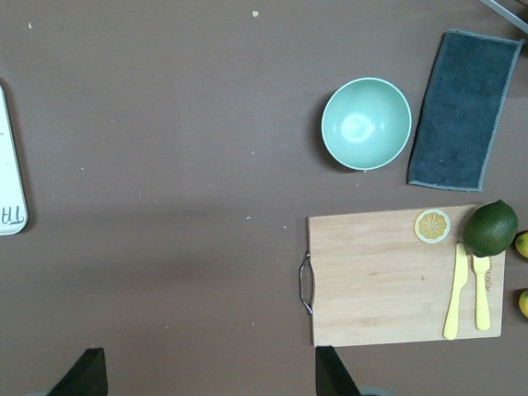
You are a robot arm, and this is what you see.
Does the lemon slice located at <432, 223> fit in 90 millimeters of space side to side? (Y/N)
Y
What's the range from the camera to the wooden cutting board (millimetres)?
It's about 610 millimeters away.
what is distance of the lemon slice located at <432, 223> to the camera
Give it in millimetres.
Estimated at 588 millimeters.
